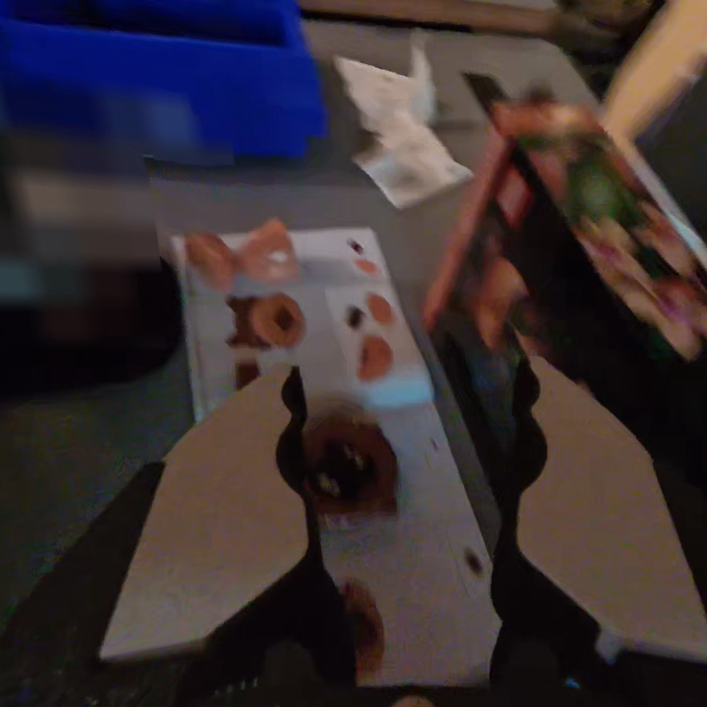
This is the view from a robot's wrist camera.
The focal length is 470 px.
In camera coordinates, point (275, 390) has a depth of 0.113 m.
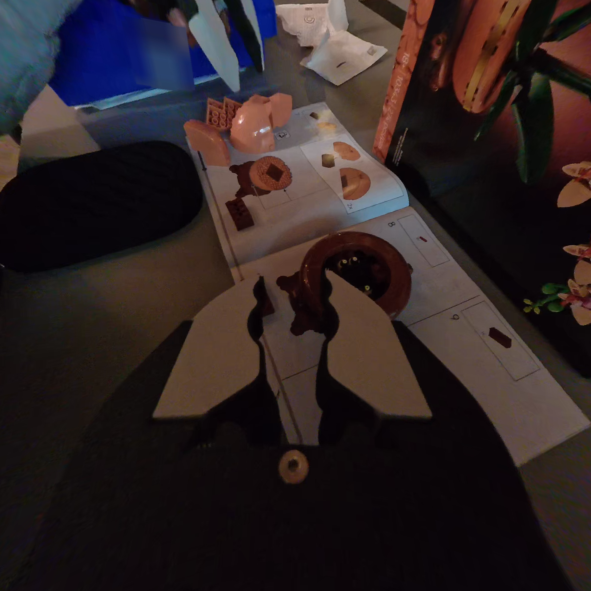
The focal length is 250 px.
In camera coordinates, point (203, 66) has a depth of 0.322 m.
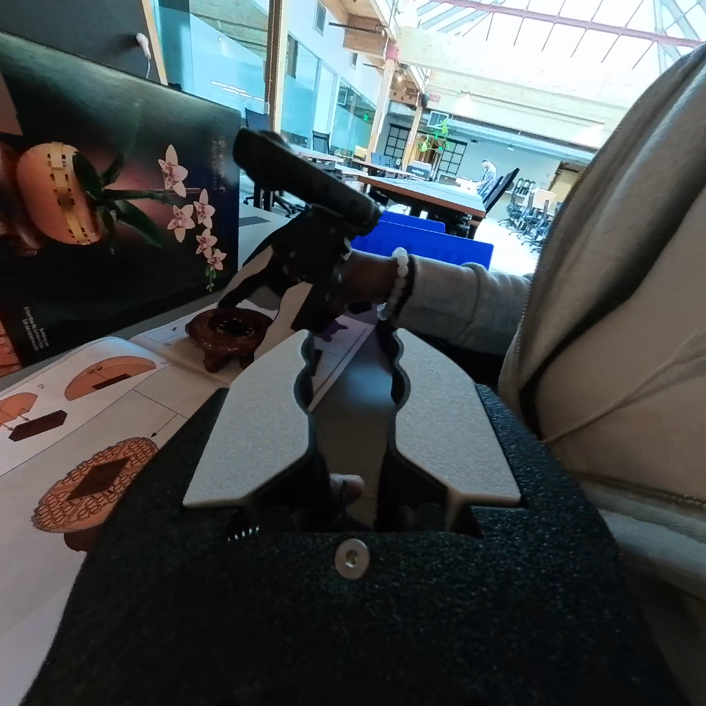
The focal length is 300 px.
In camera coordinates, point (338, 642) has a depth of 0.041 m.
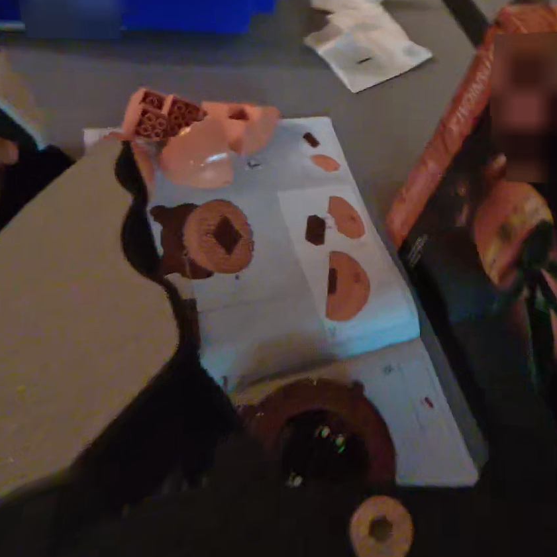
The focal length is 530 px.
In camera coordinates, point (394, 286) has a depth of 0.346 m.
